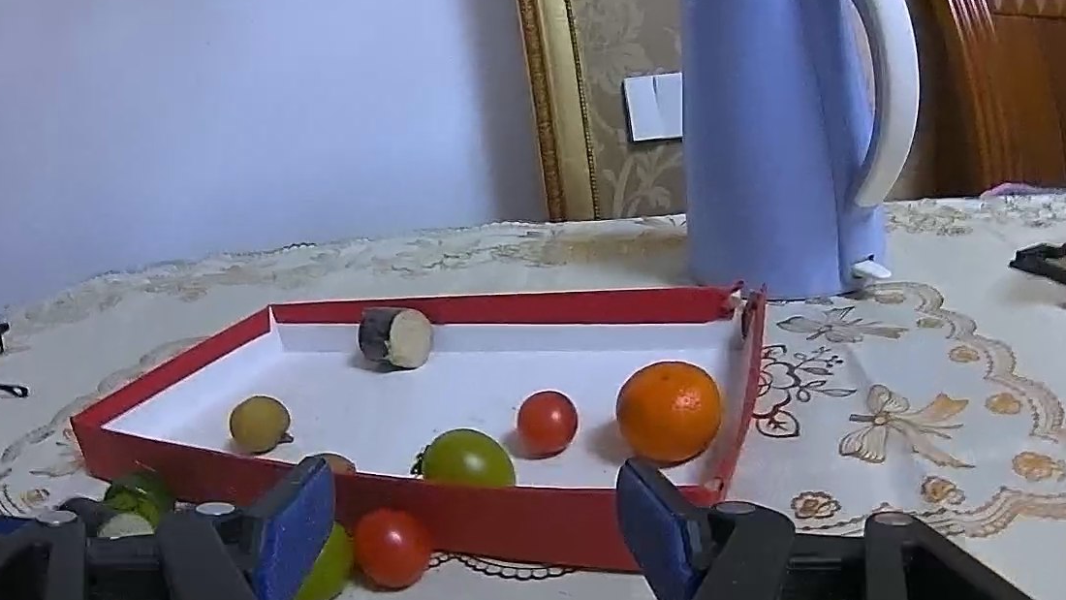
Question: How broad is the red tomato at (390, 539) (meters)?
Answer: around 0.026 meters

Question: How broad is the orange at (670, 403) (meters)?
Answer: around 0.042 meters

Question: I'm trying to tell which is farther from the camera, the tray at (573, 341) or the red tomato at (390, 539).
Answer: the tray

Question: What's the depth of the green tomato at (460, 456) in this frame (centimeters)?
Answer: around 26.0 centimeters

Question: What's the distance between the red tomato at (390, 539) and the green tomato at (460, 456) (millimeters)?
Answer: around 44 millimeters

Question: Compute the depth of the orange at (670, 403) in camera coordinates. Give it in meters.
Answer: around 0.274 meters

